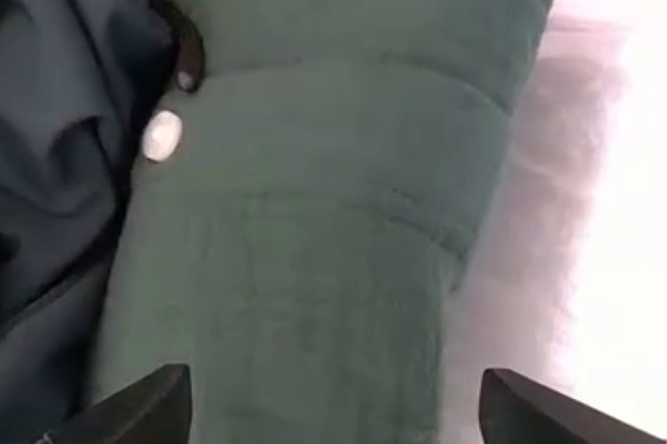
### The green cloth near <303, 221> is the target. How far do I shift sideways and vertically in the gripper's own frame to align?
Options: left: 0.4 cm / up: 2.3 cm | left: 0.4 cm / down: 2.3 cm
left: 0.4 cm / up: 2.3 cm

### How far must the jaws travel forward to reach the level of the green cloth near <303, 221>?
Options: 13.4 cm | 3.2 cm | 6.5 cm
3.2 cm

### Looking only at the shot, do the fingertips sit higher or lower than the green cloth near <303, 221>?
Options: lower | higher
lower

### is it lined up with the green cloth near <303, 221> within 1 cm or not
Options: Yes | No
No

